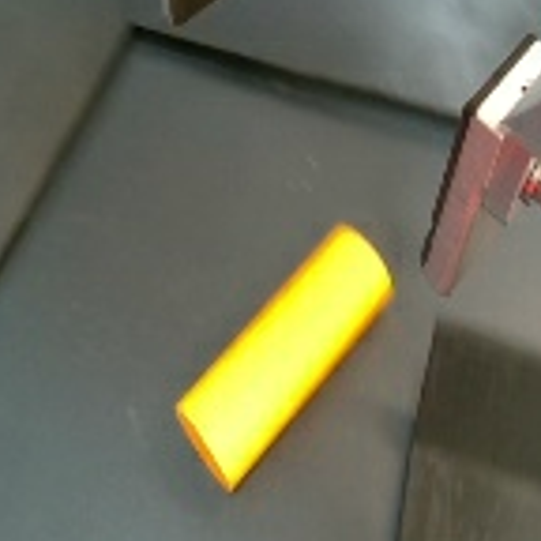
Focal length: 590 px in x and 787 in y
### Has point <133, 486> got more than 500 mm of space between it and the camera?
no

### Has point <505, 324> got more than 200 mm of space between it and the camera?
yes

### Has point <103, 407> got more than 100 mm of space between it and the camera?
yes

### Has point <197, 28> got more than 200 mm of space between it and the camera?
yes

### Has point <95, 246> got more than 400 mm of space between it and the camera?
no

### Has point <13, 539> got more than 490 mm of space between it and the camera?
no

